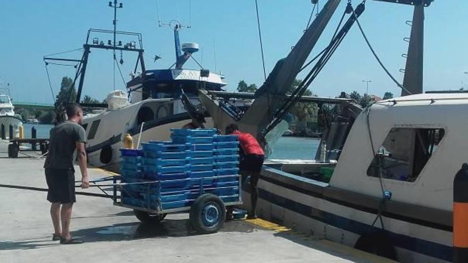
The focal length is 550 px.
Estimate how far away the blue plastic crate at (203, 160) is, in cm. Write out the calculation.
Edge pixels: (189, 161), (214, 160)
Real size ≈ 36.1 cm
Size in pixels = √((214 − 189)² + (161 − 160)²) = 25 px
Depth = focal length × real size / size in pixels = 550 × 36.1 / 25 = 794.2 cm
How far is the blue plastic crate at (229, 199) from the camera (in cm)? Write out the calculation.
Edge pixels: (221, 199), (240, 197)
Real size ≈ 28.4 cm
Size in pixels = √((240 − 221)² + (199 − 197)²) = 19 px
Depth = focal length × real size / size in pixels = 550 × 28.4 / 19 = 822.1 cm
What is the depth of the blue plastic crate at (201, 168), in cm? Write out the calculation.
Edge pixels: (189, 168), (213, 167)
Real size ≈ 34.1 cm
Size in pixels = √((213 − 189)² + (168 − 167)²) = 24 px
Depth = focal length × real size / size in pixels = 550 × 34.1 / 24 = 781.5 cm
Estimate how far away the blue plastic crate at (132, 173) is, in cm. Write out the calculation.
Edge pixels: (120, 172), (142, 174)
Real size ≈ 31.2 cm
Size in pixels = √((142 − 120)² + (174 − 172)²) = 22 px
Depth = focal length × real size / size in pixels = 550 × 31.2 / 22 = 780.0 cm
